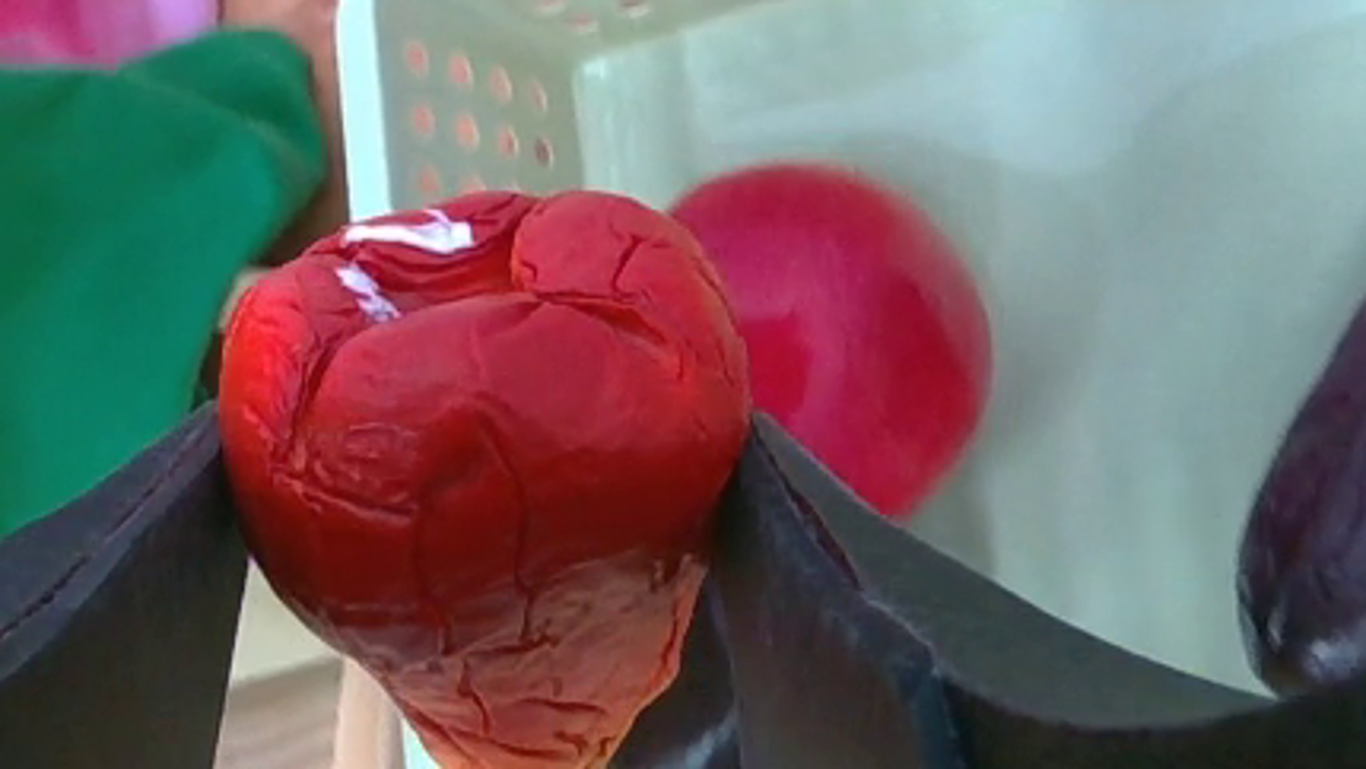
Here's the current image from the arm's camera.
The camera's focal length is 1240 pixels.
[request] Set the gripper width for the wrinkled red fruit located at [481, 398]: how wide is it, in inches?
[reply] About 2.1 in.
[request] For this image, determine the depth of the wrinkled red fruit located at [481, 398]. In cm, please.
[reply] About 11.0 cm.
